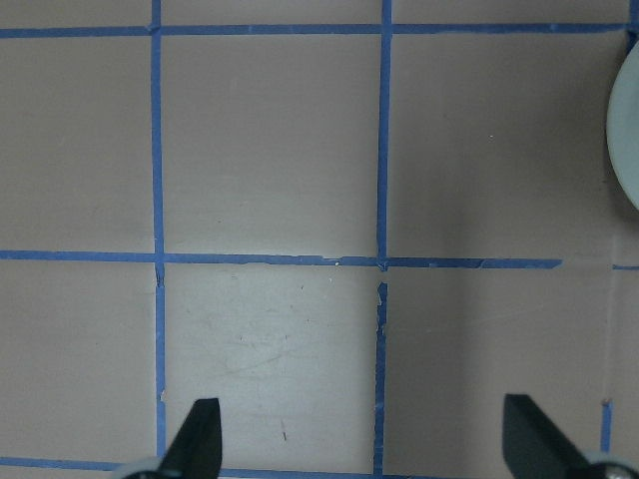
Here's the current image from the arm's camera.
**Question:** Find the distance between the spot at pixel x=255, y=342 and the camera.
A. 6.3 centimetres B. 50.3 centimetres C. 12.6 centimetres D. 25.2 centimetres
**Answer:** B

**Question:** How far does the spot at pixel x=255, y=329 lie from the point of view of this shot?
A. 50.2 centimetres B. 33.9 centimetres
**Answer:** A

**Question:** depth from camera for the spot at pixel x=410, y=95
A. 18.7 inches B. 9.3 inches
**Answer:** A

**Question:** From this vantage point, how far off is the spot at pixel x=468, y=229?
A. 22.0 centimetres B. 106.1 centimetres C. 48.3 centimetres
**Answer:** C

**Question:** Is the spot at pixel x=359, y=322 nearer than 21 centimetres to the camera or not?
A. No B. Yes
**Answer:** A

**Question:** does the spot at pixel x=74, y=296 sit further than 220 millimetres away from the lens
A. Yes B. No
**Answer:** A

